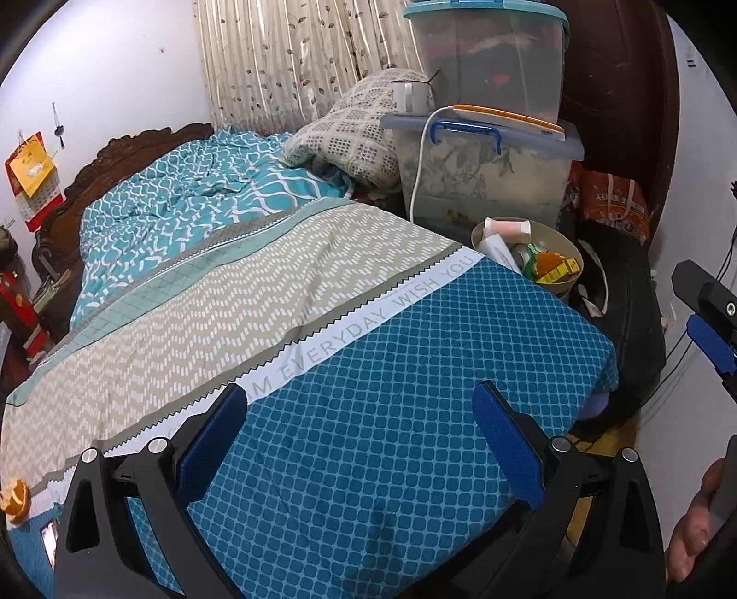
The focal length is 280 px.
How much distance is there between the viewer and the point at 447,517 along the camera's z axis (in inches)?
6.60

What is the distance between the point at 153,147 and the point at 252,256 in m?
1.963

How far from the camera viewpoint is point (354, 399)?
258mm

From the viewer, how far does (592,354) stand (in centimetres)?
24.3

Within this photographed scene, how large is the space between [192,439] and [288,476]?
17.0cm

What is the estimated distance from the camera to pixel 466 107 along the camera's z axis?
1.353 feet

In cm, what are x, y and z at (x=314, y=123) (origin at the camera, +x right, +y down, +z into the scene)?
(-14.3, -56.2, 71.5)

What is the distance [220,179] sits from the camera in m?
1.002

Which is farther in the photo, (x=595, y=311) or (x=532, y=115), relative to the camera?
(x=595, y=311)

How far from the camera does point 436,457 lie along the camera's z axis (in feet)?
0.678

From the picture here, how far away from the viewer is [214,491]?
19.4 cm

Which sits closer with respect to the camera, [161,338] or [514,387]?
[514,387]

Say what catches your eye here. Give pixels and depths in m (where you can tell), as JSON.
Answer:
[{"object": "bedspread", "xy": [368, 369], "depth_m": 0.282}, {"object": "stacked storage boxes", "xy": [488, 184], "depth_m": 0.516}, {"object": "beige waste basket", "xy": [571, 258]}]

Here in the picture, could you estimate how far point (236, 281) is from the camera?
44.9 centimetres

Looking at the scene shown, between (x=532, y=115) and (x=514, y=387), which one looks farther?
(x=532, y=115)

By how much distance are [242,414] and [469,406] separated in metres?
0.203

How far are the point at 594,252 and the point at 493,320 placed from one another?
0.695 m

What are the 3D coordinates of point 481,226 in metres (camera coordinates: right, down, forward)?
(0.226, -0.159, 0.488)
